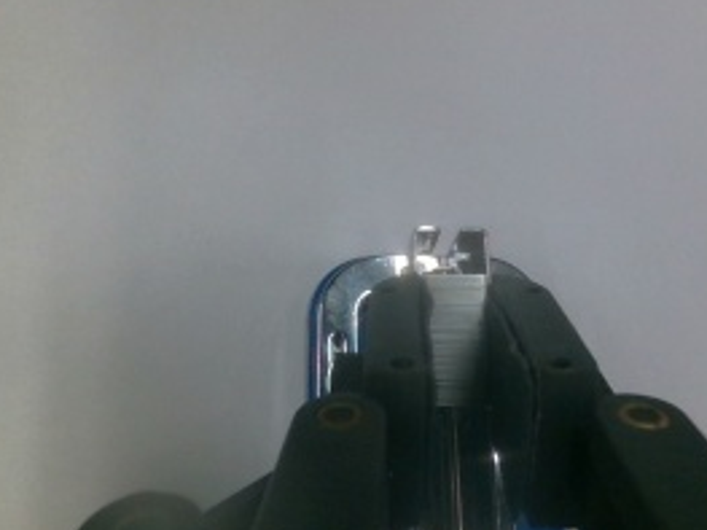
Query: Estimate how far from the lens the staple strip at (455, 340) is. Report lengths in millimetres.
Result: About 91 millimetres.
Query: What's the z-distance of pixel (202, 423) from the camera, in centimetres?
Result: Roughly 14.0 centimetres.
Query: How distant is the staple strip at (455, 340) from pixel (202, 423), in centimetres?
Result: Around 7.5 centimetres.
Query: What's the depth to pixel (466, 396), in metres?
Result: About 0.091 metres.
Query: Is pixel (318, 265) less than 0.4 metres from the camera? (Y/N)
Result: Y
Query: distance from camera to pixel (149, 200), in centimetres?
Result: Its depth is about 16.1 centimetres.
